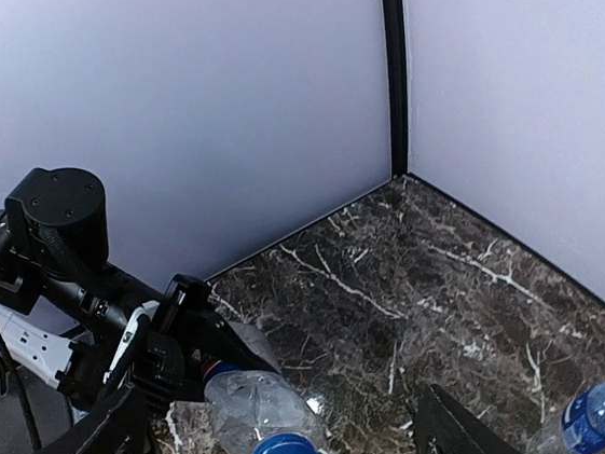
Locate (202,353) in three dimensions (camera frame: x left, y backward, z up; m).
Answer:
(0.072, -0.252, -0.092)

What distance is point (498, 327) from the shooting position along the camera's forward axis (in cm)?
51.6

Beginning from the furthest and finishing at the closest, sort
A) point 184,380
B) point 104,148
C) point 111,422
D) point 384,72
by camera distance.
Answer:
point 384,72
point 104,148
point 184,380
point 111,422

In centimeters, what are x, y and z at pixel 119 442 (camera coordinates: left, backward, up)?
(3.8, -6.2, -4.6)

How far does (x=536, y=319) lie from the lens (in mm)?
510

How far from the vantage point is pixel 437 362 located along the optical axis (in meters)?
0.495

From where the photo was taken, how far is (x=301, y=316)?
594 mm

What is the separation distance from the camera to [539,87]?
0.483 meters

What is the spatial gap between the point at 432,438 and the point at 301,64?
2.102ft

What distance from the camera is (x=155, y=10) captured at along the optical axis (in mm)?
433

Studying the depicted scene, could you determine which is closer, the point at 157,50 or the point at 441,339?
the point at 157,50

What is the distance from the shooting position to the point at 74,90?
42.6 cm

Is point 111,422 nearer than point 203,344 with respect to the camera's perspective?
Yes

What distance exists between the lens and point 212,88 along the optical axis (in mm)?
549

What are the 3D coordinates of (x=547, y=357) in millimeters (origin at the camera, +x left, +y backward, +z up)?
(-376, -458, -199)

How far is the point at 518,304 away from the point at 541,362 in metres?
0.113

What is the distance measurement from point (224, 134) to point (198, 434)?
0.476 m

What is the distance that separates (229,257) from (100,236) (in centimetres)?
52.5

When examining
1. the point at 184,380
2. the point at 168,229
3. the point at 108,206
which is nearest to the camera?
the point at 184,380

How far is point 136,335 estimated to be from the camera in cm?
16.6

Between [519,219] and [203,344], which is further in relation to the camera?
[519,219]

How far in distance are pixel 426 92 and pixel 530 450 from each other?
0.670 m

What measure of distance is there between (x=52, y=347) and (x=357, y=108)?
2.269 feet
